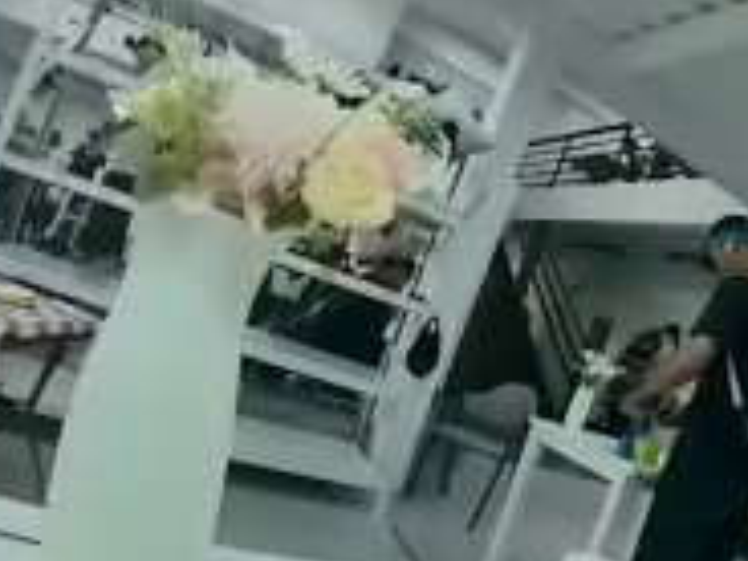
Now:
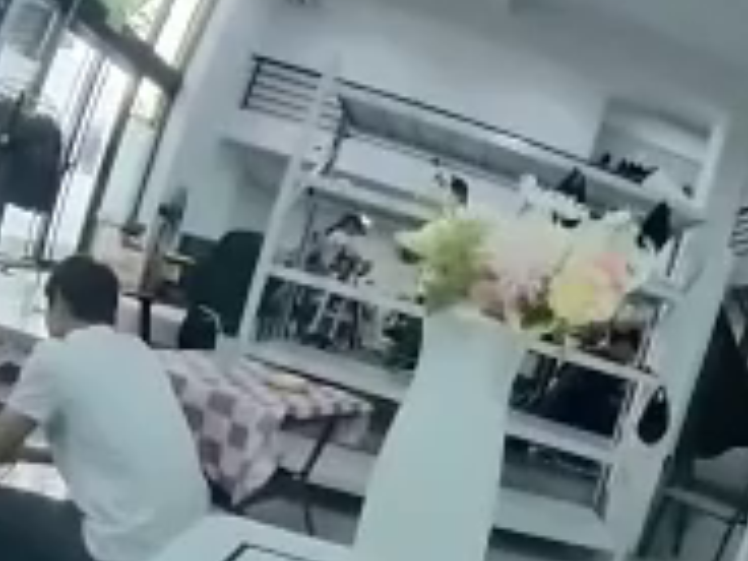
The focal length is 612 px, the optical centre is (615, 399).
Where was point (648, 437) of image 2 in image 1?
[417, 369]
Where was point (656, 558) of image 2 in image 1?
[423, 497]
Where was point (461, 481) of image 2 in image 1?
[187, 422]
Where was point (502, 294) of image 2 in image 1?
[241, 181]
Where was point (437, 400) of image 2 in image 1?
[148, 316]
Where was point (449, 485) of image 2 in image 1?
[172, 429]
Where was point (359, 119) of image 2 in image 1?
out of view
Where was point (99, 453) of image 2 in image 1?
out of view
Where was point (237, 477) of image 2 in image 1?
out of view
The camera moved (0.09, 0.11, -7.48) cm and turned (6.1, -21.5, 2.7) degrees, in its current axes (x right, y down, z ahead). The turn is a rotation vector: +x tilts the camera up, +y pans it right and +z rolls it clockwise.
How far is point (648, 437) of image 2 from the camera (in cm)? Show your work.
Match in image 1: (417, 369)
Lens distortion: small
With the camera's turn undone = (417, 369) rotated by (-6.1, 21.5, -2.7) degrees = (654, 438)
Parallax in x = 654 - 648 = 6 px, too small to triangulate
Estimated depth ≈ 289.9 cm
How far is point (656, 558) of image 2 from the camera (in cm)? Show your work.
Match in image 1: (423, 497)
Lens distortion: small
With the camera's turn undone = (423, 497) rotated by (-6.1, 21.5, -2.7) degrees = (663, 564)
Parallax in x = 663 - 656 = 7 px, too small to triangulate
Estimated depth ≈ 347.8 cm
